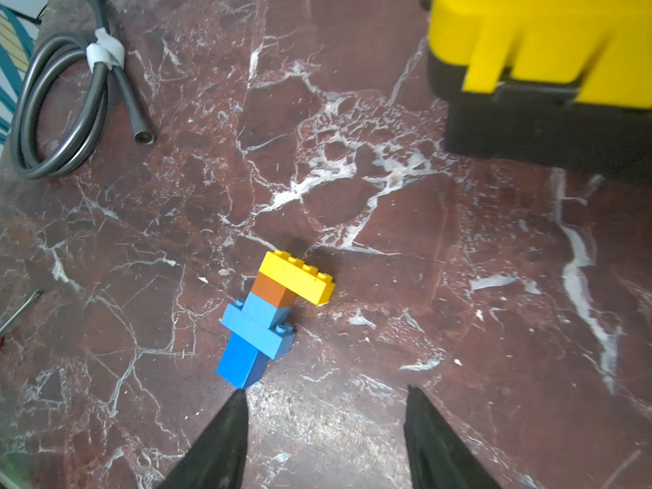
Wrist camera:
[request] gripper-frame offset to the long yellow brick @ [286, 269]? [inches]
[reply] Move 1.4 in left, 1.7 in down and 6.0 in forward.
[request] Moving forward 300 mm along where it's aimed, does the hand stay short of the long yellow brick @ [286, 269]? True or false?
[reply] False.
